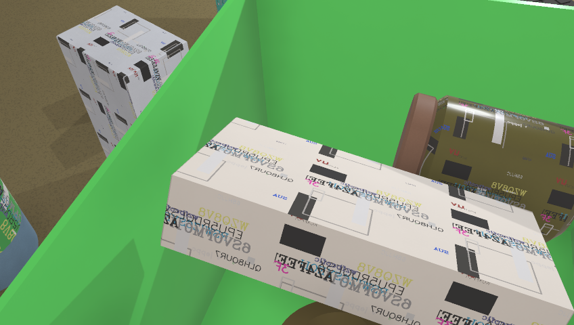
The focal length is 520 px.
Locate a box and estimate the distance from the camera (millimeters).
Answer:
(360, 233), 229 millimeters

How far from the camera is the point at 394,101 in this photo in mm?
439

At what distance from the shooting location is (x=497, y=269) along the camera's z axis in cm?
23.0

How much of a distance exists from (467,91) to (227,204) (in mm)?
254

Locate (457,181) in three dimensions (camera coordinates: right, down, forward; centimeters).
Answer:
(10.2, 1.2, 31.3)

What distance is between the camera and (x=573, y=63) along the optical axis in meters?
0.37

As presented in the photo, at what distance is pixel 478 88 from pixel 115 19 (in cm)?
30.4

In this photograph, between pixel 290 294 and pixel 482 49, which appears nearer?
pixel 482 49

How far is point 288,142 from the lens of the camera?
0.30 metres

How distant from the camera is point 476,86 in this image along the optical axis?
0.40m

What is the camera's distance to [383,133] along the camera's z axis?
468 millimetres

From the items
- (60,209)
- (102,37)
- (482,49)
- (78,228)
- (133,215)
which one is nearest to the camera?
(78,228)

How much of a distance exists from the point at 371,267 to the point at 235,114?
0.22 meters

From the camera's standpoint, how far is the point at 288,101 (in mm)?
476

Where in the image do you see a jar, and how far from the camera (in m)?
[493, 156], 0.307 m

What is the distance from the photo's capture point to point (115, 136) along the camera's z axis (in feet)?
1.57

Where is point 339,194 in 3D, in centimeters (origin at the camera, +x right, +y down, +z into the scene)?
(2.6, 1.6, 25.8)

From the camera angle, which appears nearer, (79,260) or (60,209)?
(79,260)

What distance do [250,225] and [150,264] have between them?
118 mm
